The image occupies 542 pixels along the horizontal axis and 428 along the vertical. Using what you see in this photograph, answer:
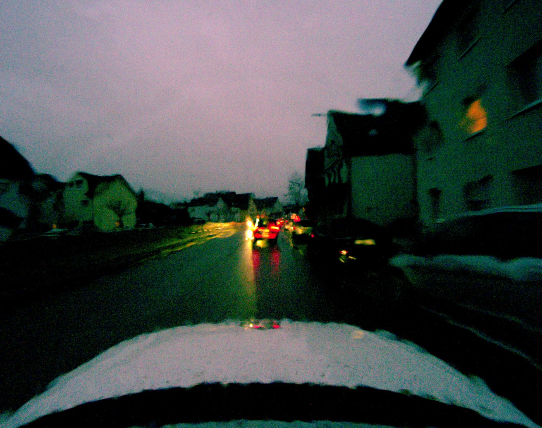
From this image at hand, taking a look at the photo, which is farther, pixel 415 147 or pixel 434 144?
pixel 415 147

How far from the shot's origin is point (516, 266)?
8.18 ft

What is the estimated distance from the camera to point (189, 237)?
1891 cm

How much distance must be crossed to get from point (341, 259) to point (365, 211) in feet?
40.4

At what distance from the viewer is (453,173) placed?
10.2 meters

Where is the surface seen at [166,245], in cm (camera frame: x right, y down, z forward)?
(-579, 170, 1449)

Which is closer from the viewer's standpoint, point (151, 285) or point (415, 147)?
point (151, 285)

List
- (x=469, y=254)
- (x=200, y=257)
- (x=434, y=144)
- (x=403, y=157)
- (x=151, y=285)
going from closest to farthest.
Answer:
(x=469, y=254)
(x=151, y=285)
(x=200, y=257)
(x=434, y=144)
(x=403, y=157)

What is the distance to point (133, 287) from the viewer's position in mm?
6263

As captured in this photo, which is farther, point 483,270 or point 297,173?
point 297,173

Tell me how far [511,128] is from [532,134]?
0.74 m

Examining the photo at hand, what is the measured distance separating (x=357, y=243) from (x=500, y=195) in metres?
4.16

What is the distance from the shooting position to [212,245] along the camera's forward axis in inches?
630

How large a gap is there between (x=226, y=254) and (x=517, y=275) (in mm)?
10278

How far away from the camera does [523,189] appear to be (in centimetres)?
723

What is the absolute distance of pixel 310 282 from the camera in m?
6.57

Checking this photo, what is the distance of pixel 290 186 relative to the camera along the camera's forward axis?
2469cm

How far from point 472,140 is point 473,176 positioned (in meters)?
1.12

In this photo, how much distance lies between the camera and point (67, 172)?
3667 cm

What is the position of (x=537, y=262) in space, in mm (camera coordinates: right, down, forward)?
(2179, 401, 2348)

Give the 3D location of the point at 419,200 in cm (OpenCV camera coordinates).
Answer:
(703, -62, 1337)

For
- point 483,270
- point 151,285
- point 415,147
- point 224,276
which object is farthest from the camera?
point 415,147

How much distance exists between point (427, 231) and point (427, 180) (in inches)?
389
